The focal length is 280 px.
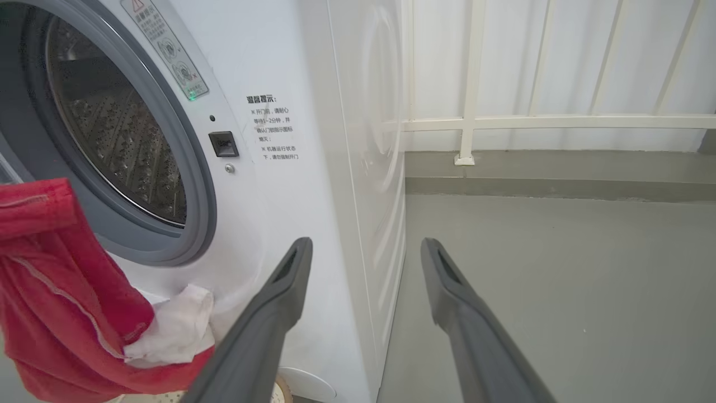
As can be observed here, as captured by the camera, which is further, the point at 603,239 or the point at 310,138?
the point at 603,239

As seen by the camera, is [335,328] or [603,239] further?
[603,239]

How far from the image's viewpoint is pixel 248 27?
0.165 meters

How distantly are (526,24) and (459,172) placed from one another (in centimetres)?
54.8

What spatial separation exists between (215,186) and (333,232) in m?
0.133

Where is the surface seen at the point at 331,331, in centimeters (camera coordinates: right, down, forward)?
(-3.0, 12.9, 33.1)

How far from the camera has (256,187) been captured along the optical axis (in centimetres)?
25.6

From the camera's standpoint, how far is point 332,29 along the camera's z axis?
0.198 m

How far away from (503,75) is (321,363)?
3.814 feet

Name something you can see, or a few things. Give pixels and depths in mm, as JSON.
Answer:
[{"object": "white railing", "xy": [470, 120], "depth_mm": 1061}]

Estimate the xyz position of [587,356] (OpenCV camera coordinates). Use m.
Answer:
(0.441, 0.253, 0.506)

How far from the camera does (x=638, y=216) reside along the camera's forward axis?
82.6 centimetres

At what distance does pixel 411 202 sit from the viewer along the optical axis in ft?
3.498

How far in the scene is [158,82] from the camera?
223 mm

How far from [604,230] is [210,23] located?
1.054 meters

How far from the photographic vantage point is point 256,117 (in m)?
0.198

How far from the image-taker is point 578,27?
2.872 ft

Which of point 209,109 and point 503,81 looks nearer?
point 209,109
